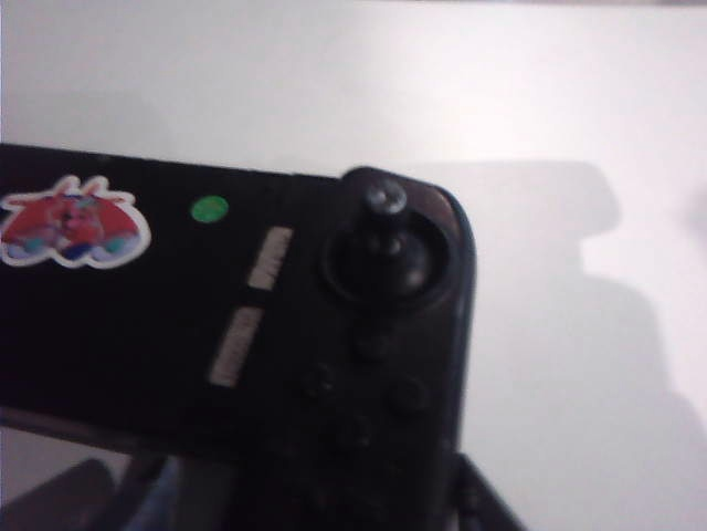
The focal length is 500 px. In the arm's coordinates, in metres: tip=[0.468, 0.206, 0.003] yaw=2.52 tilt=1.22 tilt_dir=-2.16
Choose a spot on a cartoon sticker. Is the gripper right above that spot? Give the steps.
Cartoon sticker: pixel (74, 226)
Spot straight below the gripper: (313, 459)
Error right in the picture ~ -0.070 m
Error up in the picture ~ 0.062 m
Picture right, in the arm's axes = (cos(yaw), sin(yaw)) = (cos(2.52), sin(2.52)) = (-0.813, 0.582)
Picture up, in the arm's axes = (-sin(yaw), cos(yaw)) = (-0.582, -0.813)
Move = error right * picture right + error up * picture up = -0.070 * (-0.813, 0.582) + 0.062 * (-0.582, -0.813) = (0.021, -0.091) m
New position = tip + move = (0.468, 0.206) + (0.021, -0.091) = (0.489, 0.115) m
Distance to move = sqrt(0.021**2 + (-0.091)**2) = 0.093 m
Lined up (within 0.02 m)? 0.093 >= 0.02, so no
